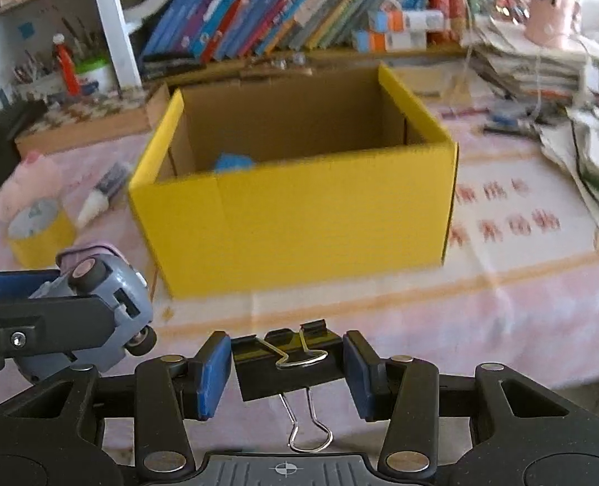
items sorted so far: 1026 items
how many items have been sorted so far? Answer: 1026 items
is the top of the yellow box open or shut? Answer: the top of the yellow box is open.
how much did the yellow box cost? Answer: can't tell from the photo
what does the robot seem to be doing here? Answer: it seems to be picking up small items and putting them in a box.
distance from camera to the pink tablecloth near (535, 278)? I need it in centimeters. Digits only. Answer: 32.2
